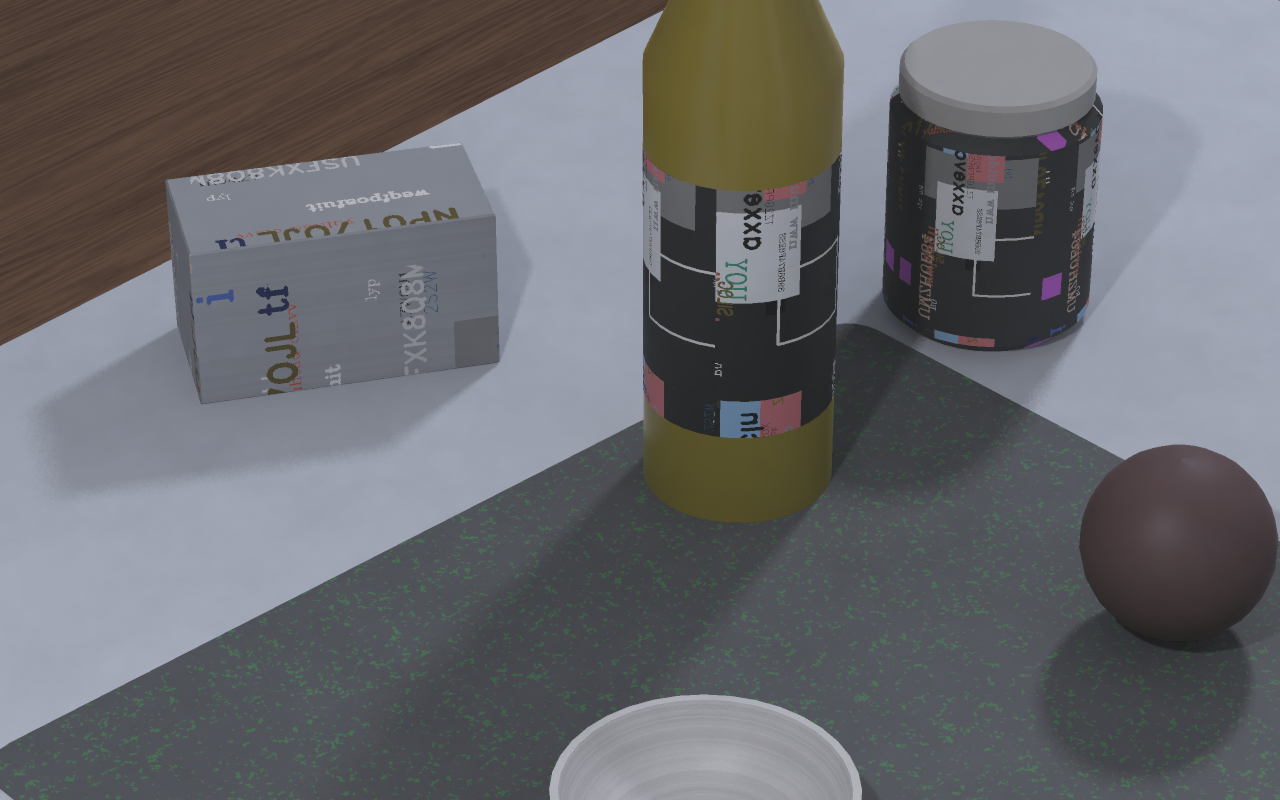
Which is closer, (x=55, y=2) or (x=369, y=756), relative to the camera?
(x=369, y=756)

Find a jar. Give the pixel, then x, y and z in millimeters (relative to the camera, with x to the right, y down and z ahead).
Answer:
[991, 185], at (144, -88, 1493)

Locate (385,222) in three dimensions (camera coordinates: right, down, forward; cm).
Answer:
(-10.4, -7.3, 149.1)

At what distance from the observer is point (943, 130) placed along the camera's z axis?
1493 mm

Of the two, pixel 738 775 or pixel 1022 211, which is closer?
pixel 738 775

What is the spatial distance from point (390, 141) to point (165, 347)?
1516mm

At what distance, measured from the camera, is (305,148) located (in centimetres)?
304.0

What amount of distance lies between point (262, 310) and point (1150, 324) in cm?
38.1

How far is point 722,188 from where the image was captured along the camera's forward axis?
135.4 cm

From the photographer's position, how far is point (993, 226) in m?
1.503

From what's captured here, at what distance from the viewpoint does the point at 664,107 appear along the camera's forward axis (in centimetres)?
135.1

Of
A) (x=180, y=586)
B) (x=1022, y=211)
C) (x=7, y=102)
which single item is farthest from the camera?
(x=7, y=102)

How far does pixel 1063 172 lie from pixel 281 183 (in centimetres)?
32.5

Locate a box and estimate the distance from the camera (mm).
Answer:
(333, 272), 1491 mm

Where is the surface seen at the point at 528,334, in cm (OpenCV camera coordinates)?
(-4.8, -2.8, 155.5)

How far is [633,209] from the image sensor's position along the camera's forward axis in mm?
1646

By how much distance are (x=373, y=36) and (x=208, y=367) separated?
1743mm

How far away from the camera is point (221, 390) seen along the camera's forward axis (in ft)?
4.944

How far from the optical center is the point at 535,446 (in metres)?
1.482
